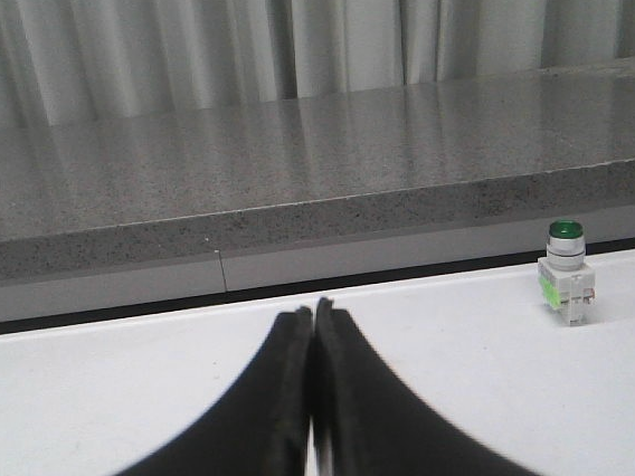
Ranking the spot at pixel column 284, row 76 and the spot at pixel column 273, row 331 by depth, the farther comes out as the spot at pixel column 284, row 76.
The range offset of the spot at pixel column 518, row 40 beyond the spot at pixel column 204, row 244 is 23.4 in.
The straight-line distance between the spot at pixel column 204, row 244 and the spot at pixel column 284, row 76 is 25.8 in.
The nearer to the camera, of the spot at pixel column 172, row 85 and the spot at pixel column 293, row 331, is the spot at pixel column 293, row 331.
